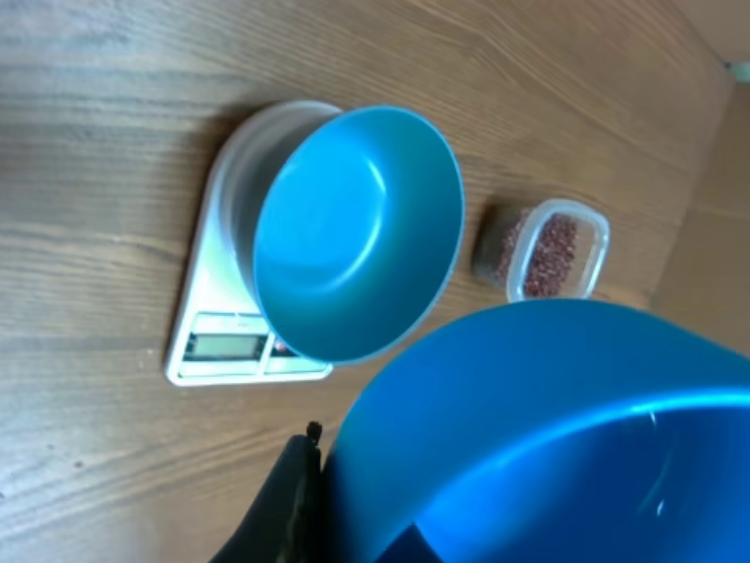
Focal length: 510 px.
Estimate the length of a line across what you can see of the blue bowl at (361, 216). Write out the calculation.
True size ≈ 16.6 cm
Edges: (317, 358), (400, 109)
Apparent size = √((400 - 317)² + (358 - 109)²) = 262 px
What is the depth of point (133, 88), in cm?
30.5
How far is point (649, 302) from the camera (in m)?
0.902
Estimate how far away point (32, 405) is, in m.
0.329
